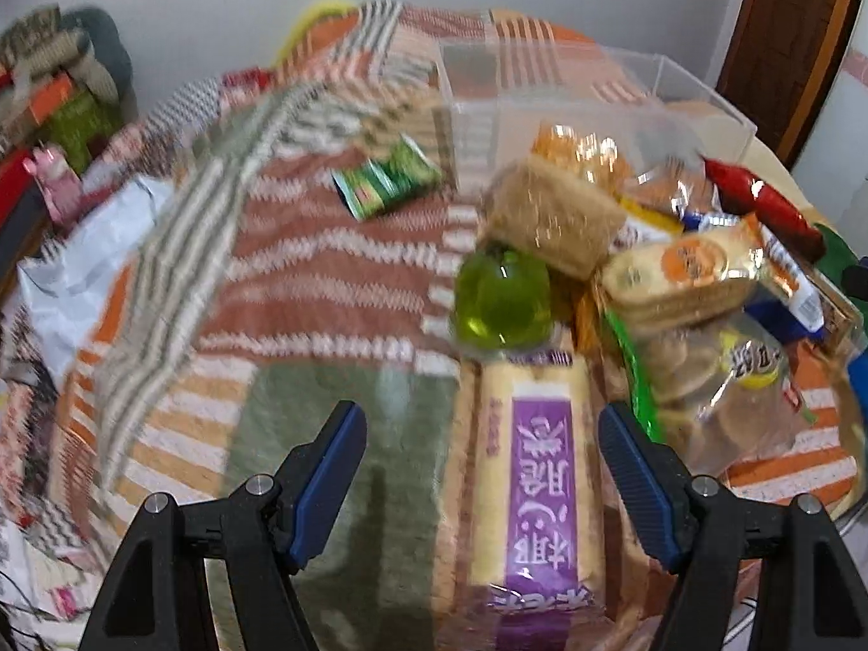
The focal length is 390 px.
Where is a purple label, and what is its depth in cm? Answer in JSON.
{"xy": [540, 466], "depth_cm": 12.3}
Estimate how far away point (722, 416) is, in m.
0.116
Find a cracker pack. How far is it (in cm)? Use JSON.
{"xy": [681, 274], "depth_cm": 15.5}
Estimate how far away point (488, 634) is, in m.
0.087
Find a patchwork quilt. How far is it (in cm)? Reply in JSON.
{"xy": [305, 300], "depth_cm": 19.3}
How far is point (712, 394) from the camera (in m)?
0.117
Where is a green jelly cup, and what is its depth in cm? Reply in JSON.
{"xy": [502, 300], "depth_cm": 17.0}
